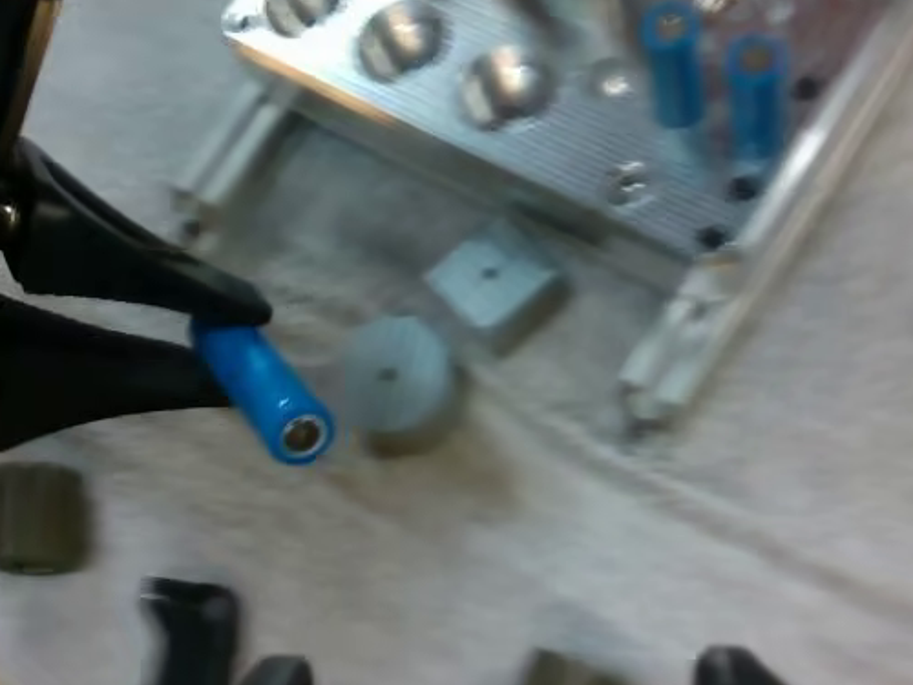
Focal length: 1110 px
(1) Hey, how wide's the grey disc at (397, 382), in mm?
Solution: About 46 mm
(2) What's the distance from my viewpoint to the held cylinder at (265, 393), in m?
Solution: About 0.294 m
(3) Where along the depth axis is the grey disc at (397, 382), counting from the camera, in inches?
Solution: About 16.9 in
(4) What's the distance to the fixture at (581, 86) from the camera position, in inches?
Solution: About 16.6 in
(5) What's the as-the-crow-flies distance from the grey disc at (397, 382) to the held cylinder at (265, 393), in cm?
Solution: About 14.0 cm
